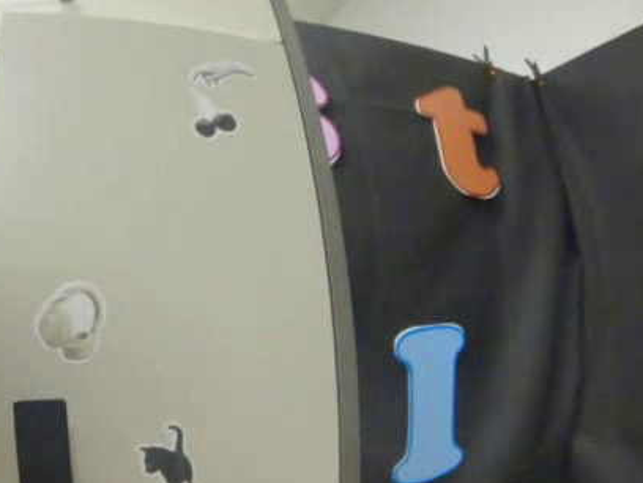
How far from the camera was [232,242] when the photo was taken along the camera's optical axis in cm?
36.6

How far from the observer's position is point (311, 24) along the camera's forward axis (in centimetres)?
96.2

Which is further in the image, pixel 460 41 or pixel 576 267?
pixel 460 41

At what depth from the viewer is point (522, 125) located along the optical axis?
106.4cm

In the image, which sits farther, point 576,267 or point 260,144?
point 576,267

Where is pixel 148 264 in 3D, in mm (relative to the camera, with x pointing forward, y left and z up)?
(325, 115, -16)

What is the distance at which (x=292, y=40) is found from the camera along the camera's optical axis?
1.553 feet

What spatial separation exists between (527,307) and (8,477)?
90.5 cm

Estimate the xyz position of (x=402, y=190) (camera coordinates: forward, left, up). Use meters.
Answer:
(0.891, -0.146, 0.104)

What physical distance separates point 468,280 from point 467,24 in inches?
35.97

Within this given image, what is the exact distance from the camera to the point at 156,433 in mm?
295

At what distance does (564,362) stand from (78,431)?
92.5 cm

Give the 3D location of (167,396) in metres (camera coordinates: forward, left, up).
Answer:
(0.307, 0.099, -0.116)

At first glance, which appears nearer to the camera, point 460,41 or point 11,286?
point 11,286

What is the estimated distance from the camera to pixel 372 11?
5.516ft

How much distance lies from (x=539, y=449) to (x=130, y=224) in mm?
909

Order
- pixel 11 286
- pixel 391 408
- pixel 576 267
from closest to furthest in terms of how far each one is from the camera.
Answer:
pixel 11 286
pixel 391 408
pixel 576 267

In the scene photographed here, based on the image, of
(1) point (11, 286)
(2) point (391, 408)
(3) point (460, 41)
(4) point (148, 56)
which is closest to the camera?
(1) point (11, 286)

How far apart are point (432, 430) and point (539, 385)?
24.6 cm

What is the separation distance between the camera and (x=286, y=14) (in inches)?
19.19

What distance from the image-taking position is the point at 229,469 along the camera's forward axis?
1.036 feet

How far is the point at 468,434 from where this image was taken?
0.835 meters

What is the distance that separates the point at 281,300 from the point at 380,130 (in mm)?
621
